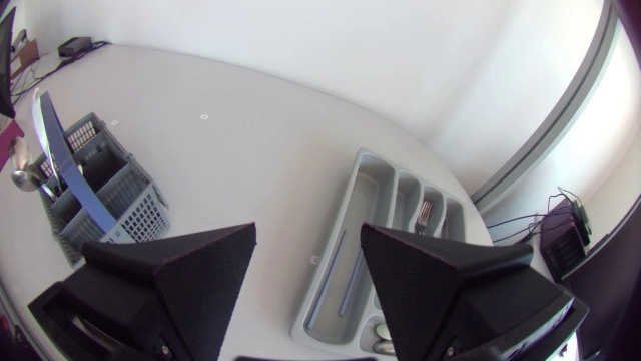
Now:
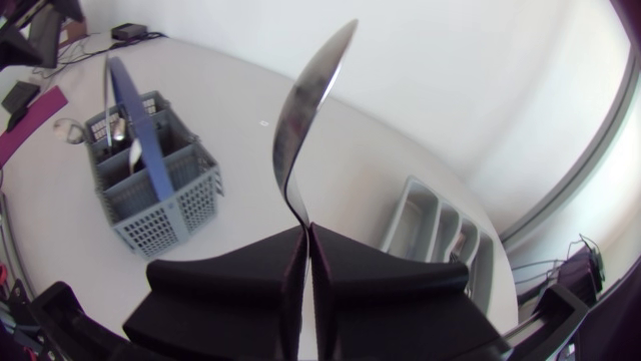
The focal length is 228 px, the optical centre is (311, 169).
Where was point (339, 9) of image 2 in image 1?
out of view
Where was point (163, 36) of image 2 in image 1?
[107, 44]
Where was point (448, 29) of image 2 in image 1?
out of view
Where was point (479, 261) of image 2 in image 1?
[448, 226]
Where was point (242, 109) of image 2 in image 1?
[185, 107]
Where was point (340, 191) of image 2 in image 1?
[289, 176]
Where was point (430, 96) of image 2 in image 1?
[379, 63]
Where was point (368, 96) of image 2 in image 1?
[313, 71]
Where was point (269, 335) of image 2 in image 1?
on the gripper
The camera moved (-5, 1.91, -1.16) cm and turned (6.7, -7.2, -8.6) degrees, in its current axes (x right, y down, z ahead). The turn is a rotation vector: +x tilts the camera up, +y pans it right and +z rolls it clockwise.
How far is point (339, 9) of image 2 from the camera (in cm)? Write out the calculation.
Match in image 1: out of view, so can't triangulate
Estimated depth ~ 53.0 cm
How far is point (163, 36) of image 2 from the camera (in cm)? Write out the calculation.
Match in image 1: (107, 44)
Lens distortion: too large to triangulate
Estimated depth ~ 77.0 cm
